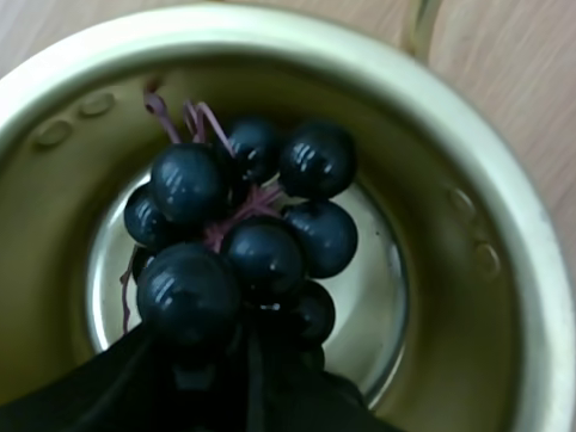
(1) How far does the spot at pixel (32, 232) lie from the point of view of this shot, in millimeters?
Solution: 141
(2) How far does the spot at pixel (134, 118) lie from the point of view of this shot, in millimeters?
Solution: 132
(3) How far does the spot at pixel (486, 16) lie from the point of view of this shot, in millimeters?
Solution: 172
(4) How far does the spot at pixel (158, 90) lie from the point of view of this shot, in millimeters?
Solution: 120
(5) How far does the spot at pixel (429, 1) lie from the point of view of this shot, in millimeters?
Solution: 102
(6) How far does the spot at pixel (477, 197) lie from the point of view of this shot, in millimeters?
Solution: 108
